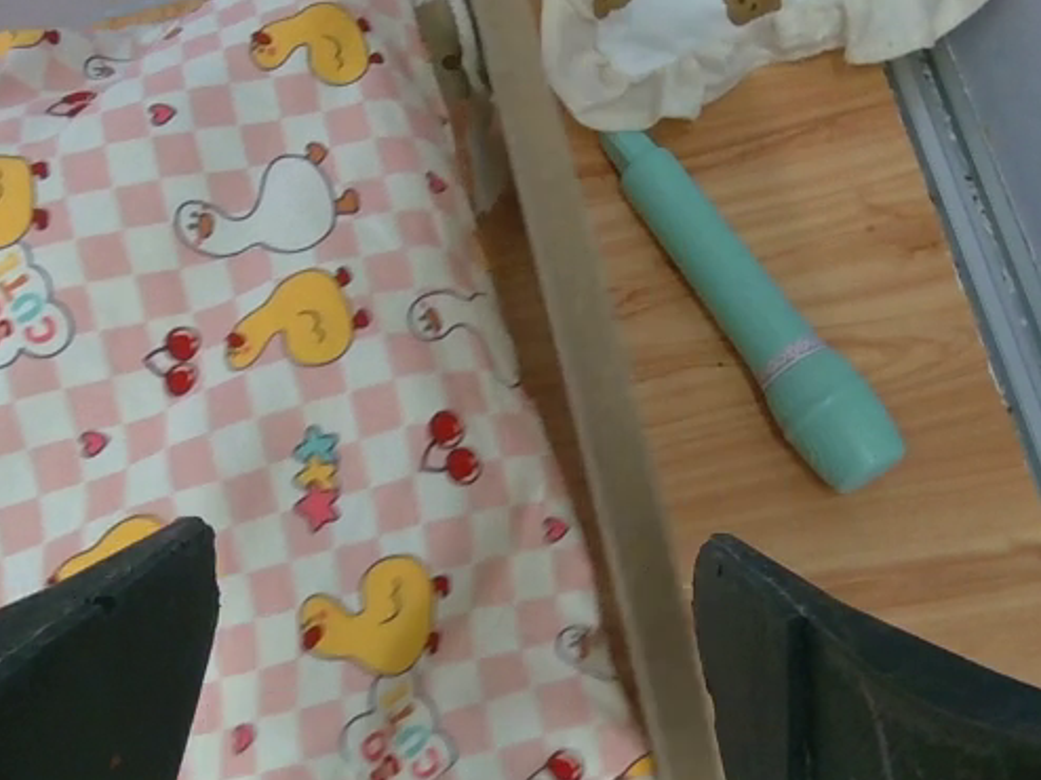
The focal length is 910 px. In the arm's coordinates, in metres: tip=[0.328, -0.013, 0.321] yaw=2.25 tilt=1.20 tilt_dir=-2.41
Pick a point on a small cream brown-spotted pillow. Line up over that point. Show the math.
Small cream brown-spotted pillow: pixel (673, 11)
Where the gripper would land: (564, 666)
Error right in the image ≈ 0.071 m
Error up in the image ≈ 0.330 m
Image right, in the arm's axes = (cos(yaw), sin(yaw)) = (cos(2.25), sin(2.25)) = (-0.628, 0.778)
Image up, in the arm's axes = (-sin(yaw), cos(yaw)) = (-0.778, -0.628)
Move = error right × image right + error up × image up = 0.071 × (-0.628, 0.778) + 0.330 × (-0.778, -0.628) = (-0.301, -0.152) m
Goal = tip + move = (0.328, -0.013) + (-0.301, -0.152) = (0.027, -0.165) m
Length of the move = √((-0.301)² + (-0.152)²) = 0.337 m
Lined up before moving (within 0.02 m)? 0.337 ≥ 0.02, so no
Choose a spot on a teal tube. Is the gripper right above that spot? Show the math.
Teal tube: pixel (835, 422)
Where the gripper would land: (564, 666)
Error right in the image ≈ 0.129 m
Error up in the image ≈ 0.104 m
Image right, in the arm's axes = (cos(yaw), sin(yaw)) = (cos(2.25), sin(2.25)) = (-0.628, 0.778)
Image up, in the arm's axes = (-sin(yaw), cos(yaw)) = (-0.778, -0.628)
Move = error right × image right + error up × image up = 0.129 × (-0.628, 0.778) + 0.104 × (-0.778, -0.628) = (-0.162, 0.035) m
Goal = tip + move = (0.328, -0.013) + (-0.162, 0.035) = (0.166, 0.022) m
Length of the move = √((-0.162)² + 0.035²) = 0.166 m
Lined up (within 0.02 m)? 0.166 ≥ 0.02, so no
